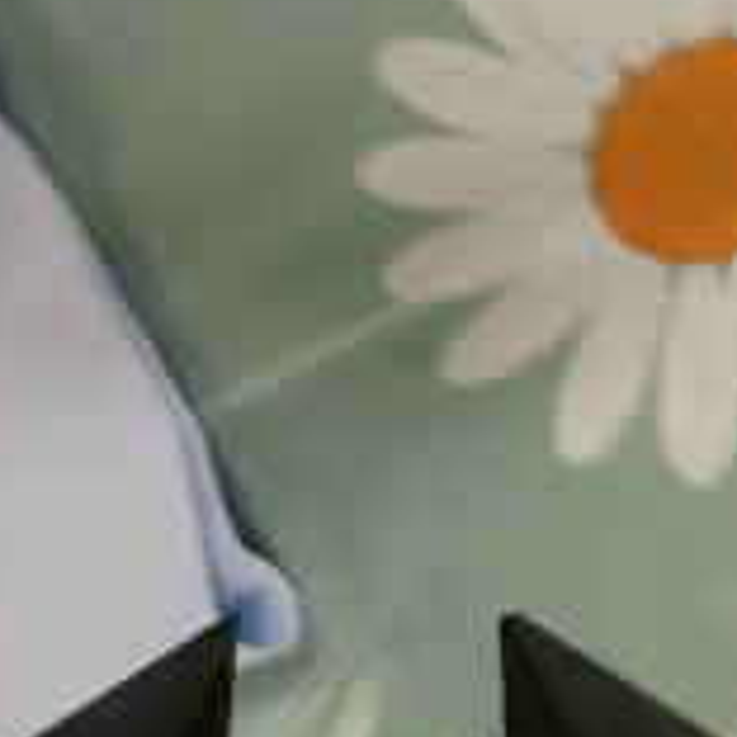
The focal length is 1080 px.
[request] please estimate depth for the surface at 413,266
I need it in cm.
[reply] around 22 cm
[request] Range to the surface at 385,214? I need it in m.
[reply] around 0.22 m
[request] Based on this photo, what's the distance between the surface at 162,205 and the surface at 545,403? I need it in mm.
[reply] around 92 mm
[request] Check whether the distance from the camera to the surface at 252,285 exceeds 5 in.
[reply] yes
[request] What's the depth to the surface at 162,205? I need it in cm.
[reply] around 24 cm
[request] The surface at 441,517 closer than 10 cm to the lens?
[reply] no
